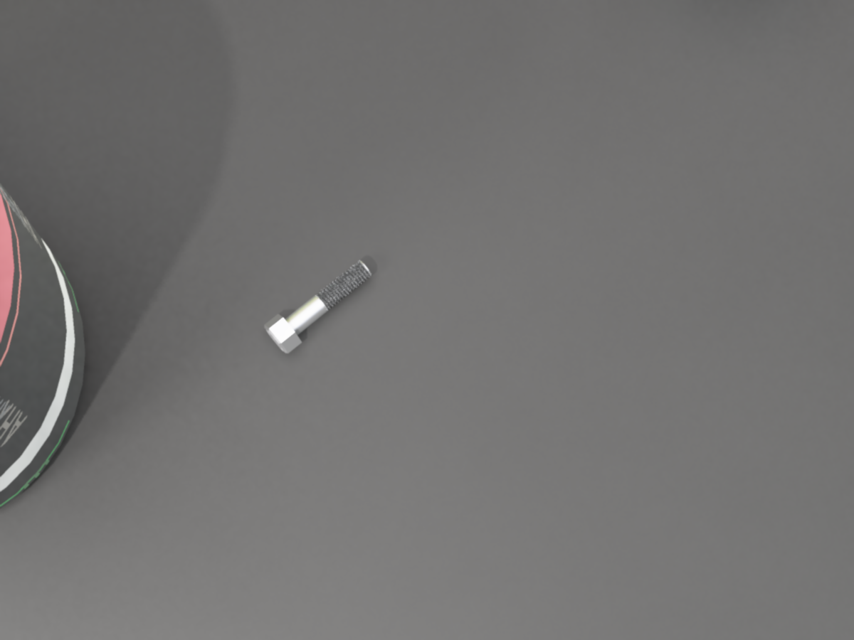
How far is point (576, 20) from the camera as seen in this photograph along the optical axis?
532mm

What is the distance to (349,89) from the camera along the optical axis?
0.529m

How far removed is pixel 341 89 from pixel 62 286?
0.088 meters

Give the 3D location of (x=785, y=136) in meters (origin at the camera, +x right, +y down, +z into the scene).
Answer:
(0.087, -0.045, 0.526)

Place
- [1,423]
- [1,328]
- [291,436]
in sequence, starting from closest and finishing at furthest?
[1,328] < [1,423] < [291,436]

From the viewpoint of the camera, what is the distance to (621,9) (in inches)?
20.98

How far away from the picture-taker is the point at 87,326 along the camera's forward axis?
1.696ft

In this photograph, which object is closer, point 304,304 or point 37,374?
point 37,374

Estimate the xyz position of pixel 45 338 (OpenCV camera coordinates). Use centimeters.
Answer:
(-8.1, 0.4, 45.8)

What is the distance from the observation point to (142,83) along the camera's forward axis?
52.9 centimetres

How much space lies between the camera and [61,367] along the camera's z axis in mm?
481

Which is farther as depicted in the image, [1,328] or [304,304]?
[304,304]

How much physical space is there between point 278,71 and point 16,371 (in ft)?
0.409

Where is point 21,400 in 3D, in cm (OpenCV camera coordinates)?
(-8.5, 1.7, 45.3)

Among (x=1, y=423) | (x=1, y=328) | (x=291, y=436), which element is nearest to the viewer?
(x=1, y=328)

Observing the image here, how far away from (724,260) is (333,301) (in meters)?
0.095

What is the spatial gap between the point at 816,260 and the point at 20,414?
0.636ft

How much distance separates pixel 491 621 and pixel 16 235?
14.9cm

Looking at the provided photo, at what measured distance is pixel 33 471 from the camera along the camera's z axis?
497mm

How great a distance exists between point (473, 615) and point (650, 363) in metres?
0.073

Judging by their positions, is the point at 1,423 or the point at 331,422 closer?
the point at 1,423

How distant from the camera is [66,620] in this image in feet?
1.650

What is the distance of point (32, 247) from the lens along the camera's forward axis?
0.452 m
